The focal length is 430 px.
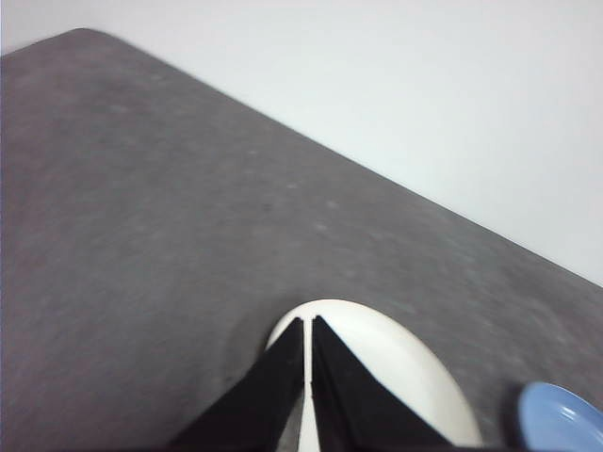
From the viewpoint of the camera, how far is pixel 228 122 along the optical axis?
660 mm

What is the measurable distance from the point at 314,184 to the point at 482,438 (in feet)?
1.272

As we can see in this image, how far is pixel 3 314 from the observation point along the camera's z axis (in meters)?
0.276

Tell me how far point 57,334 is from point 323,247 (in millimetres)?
306

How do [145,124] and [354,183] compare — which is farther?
[354,183]

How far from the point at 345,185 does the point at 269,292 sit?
0.328 metres

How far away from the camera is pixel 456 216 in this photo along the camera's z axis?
2.755ft

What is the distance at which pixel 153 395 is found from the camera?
11.18 inches

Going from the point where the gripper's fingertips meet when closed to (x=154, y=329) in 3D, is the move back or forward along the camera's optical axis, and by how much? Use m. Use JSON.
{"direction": "forward", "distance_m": 0.198}

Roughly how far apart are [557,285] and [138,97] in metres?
0.798

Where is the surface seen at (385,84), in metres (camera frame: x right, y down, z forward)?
(0.126, -0.232, 0.699)

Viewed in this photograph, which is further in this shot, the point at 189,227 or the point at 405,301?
the point at 405,301

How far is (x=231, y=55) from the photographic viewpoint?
672mm

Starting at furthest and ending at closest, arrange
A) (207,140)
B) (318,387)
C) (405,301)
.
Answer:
(207,140)
(405,301)
(318,387)

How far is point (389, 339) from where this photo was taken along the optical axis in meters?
0.426

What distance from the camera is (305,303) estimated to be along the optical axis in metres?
0.394

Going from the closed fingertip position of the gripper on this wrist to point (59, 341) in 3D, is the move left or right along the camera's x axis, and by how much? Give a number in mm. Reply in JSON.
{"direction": "left", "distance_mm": 163}

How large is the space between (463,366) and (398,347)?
0.351 feet

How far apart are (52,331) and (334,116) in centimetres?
55.6

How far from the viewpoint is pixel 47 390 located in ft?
0.836

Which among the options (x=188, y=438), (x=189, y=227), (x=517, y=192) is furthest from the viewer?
(x=517, y=192)

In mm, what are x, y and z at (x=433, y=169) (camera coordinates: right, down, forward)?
(230, -106, 787)

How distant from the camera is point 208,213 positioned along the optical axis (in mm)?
462

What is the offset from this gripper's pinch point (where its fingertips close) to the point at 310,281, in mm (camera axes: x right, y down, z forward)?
(1, 29, 337)

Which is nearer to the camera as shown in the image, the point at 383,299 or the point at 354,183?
the point at 383,299

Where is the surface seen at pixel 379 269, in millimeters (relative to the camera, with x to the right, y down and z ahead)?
(90, 55, 547)

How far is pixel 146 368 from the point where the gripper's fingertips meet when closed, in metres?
0.217
